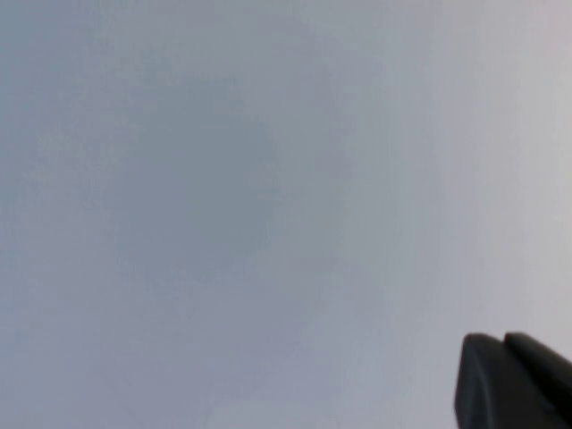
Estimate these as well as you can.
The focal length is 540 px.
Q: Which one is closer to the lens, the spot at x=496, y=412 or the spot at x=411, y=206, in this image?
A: The spot at x=496, y=412
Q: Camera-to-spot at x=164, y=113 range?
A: Approx. 31.9 cm
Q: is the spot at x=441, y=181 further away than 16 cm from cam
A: Yes
